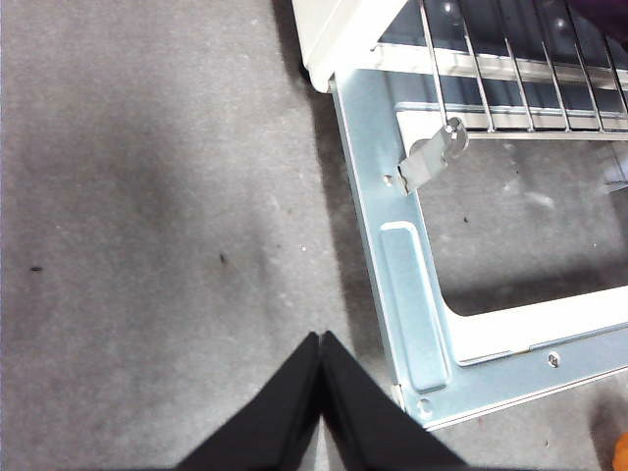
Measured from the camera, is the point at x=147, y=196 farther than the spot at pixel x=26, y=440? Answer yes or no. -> yes
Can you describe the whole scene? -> A small oven-like appliance with its light blue, windowed door open sits on a scuffed grey surface. A metal wire rack is visible at the upper right, with part of something dark purple above it. A dark, pointed gripper tip shows at the bottom edge, and a bit of something orange is at the lower right.
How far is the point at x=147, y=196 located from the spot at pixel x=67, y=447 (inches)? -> 4.2 inches
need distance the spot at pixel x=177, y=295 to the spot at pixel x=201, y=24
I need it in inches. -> 5.8 inches
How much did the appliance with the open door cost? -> I can't tell its price from the photo.
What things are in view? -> Open appliance door, metal hinge, wire rack, grey surface, dark gripper tip, partial purple and orange objects.
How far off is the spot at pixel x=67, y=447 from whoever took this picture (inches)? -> 6.7 inches
